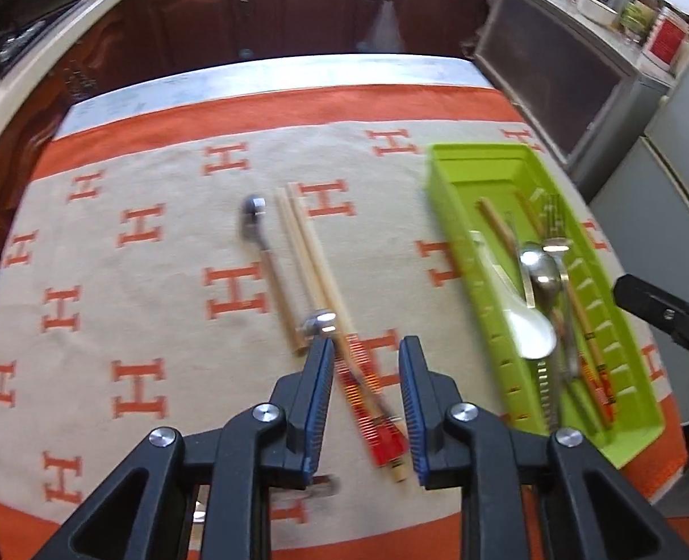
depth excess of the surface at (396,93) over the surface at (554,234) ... 12.1 cm
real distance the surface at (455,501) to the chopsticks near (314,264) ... 20.6 cm
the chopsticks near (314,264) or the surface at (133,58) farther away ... the surface at (133,58)
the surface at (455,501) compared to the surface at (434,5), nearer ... the surface at (455,501)
